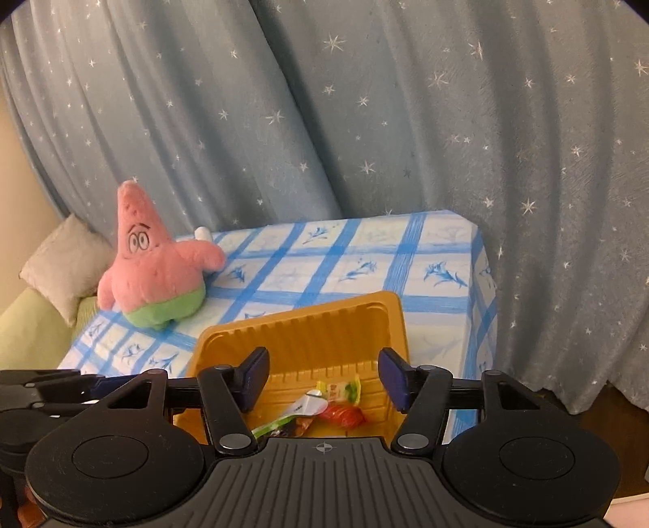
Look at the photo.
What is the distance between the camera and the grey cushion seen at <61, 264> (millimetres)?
993 mm

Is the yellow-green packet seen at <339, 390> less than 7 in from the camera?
no

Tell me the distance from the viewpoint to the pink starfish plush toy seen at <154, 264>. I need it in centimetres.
41.1 cm

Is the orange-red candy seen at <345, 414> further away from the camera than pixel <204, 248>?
no

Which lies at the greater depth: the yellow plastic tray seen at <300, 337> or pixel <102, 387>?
the yellow plastic tray seen at <300, 337>

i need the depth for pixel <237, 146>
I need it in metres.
0.678 m

